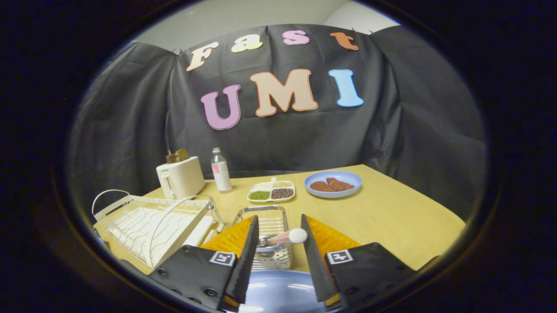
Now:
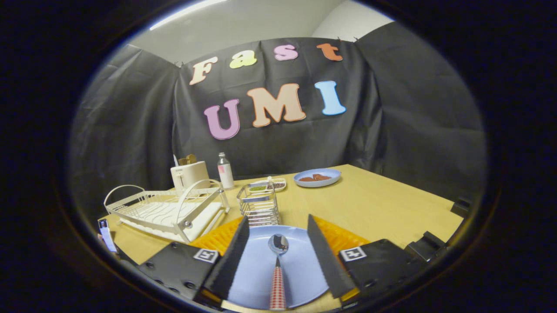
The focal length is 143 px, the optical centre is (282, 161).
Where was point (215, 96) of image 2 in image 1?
[214, 82]
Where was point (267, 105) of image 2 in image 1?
[273, 92]
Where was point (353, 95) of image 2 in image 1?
[371, 87]
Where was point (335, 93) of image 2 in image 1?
[352, 83]
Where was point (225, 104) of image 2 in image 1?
[225, 90]
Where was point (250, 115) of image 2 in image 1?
[253, 103]
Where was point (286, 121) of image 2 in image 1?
[295, 111]
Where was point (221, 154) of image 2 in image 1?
[215, 150]
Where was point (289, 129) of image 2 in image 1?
[297, 120]
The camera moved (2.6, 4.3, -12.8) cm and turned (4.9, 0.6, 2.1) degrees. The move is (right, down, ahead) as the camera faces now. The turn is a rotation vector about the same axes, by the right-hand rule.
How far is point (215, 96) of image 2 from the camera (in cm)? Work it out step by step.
In image 1: (214, 82)
Lens distortion: too large to triangulate
Depth by eye ≈ 94.6 cm
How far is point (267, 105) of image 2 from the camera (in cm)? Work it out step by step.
In image 1: (273, 92)
Lens distortion: too large to triangulate
Depth by eye ≈ 93.3 cm
